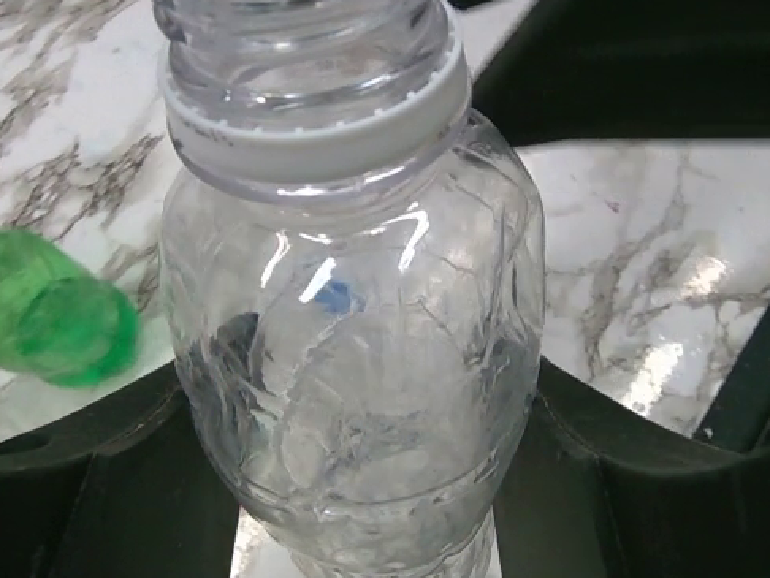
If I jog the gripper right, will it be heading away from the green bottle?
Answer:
yes
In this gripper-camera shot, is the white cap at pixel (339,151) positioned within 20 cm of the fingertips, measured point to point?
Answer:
yes
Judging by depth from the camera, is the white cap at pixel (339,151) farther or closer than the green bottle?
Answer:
closer
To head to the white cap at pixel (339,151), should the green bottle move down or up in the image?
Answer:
up
